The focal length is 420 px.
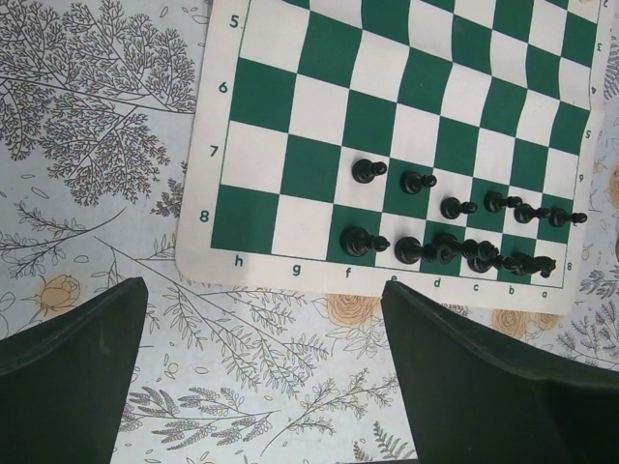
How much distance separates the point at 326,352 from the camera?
27.1 centimetres

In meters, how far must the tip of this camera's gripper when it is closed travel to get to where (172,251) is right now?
0.10

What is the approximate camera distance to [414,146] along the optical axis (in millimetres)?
293

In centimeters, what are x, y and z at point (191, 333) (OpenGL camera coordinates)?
(-6.8, -5.9, -23.3)

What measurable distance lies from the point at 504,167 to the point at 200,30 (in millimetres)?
240

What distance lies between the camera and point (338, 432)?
277mm

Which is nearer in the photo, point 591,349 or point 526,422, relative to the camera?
point 526,422

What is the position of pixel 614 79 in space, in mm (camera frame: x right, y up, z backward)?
(263, 132, -383)

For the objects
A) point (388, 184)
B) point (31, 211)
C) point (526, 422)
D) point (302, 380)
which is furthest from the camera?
point (388, 184)

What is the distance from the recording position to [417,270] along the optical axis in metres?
0.30

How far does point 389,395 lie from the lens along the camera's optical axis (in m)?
0.29

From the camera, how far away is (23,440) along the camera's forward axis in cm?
7.0

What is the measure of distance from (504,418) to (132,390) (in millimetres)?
203

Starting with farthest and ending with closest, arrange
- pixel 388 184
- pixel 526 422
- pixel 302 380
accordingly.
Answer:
1. pixel 388 184
2. pixel 302 380
3. pixel 526 422

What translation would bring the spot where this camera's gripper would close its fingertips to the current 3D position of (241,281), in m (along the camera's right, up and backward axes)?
(-0.025, -0.009, -0.095)

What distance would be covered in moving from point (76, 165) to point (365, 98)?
0.18 meters

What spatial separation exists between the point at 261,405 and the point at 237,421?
0.057 ft

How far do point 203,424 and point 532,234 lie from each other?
284 millimetres

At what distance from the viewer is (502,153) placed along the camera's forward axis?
32.8 centimetres

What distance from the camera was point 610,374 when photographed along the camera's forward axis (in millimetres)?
76

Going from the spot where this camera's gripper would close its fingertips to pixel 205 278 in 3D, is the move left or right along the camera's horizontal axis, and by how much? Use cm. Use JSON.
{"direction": "left", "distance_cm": 4.4}

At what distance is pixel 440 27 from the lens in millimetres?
298

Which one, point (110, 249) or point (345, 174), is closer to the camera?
point (110, 249)

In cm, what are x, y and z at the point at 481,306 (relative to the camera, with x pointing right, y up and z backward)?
(12.9, -5.7, -32.5)

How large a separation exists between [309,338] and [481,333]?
0.578 ft

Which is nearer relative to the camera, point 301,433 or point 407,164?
point 301,433

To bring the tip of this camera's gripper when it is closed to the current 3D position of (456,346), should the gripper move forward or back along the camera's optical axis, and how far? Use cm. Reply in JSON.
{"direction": "back", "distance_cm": 5.4}
